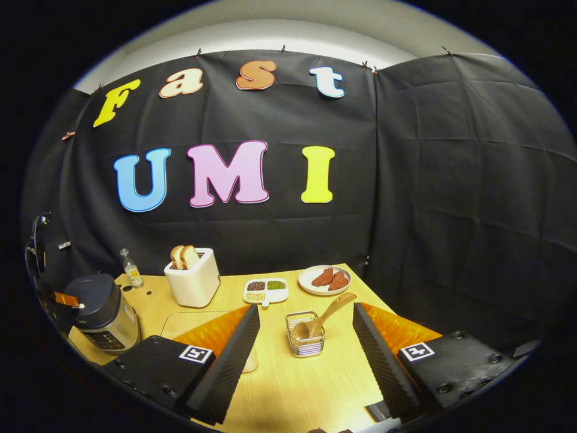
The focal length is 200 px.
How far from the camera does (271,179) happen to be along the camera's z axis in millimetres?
849

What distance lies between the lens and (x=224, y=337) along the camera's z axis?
0.088m

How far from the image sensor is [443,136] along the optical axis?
23.82 inches

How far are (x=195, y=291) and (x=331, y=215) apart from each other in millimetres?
729

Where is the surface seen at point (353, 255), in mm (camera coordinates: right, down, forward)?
(365, 251, 1034)

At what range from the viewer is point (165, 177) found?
2.347 ft

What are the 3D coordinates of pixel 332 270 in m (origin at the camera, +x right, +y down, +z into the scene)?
(0.176, 0.250, 0.738)

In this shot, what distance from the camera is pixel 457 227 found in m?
0.591

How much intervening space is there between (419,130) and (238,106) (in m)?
0.899

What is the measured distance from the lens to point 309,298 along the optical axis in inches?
22.89

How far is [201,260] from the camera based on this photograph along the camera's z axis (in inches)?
23.04

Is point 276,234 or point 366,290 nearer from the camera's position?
point 366,290

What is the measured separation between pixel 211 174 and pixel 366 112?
3.100ft

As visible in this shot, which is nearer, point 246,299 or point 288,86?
point 246,299

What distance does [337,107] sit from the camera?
2.876 ft

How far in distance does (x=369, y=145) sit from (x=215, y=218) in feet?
3.004

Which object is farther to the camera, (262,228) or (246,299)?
(262,228)

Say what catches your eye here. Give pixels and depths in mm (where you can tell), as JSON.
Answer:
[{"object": "wooden spoon", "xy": [321, 317], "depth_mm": 337}, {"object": "wire chopstick holder", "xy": [304, 343]}]
